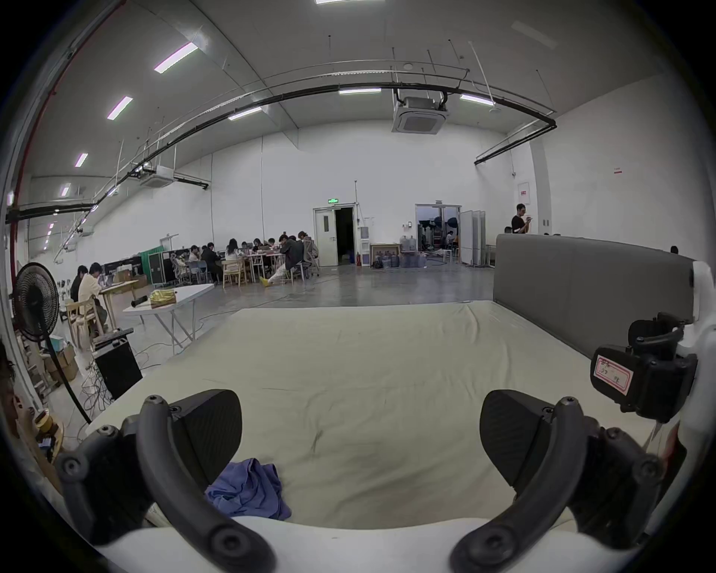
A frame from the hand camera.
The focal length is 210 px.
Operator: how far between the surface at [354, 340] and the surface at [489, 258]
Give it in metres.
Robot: 6.9 meters
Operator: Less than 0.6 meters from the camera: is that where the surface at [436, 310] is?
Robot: No
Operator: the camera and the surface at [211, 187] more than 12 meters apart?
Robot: No
